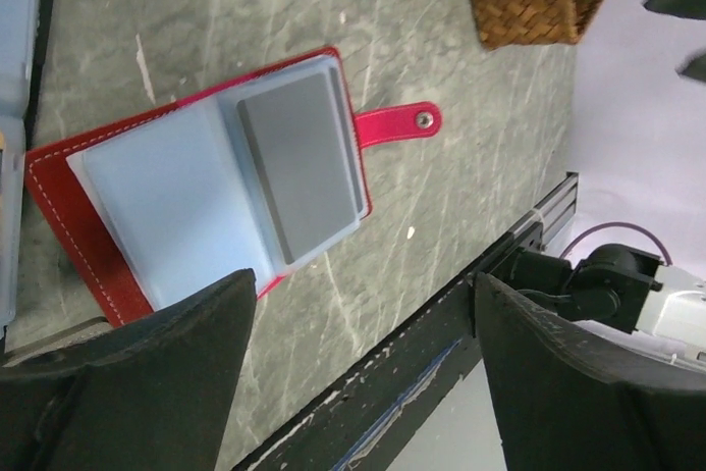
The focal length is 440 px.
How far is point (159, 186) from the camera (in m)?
0.165
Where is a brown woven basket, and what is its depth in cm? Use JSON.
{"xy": [528, 12], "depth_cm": 32.9}
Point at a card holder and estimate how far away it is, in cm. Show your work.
Location: (273, 147)
Endpoints: (67, 251), (441, 118)
Size in pixels = sqrt((441 - 67)^2 + (251 - 118)^2) = 397 px
Actual size ≈ 19.8 cm
Depth = focal length * actual size / size in pixels = 440 * 19.8 / 397 = 21.9 cm
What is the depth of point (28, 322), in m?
0.151
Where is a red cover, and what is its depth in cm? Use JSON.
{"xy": [409, 121], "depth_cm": 26.7}
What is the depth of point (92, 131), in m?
0.151
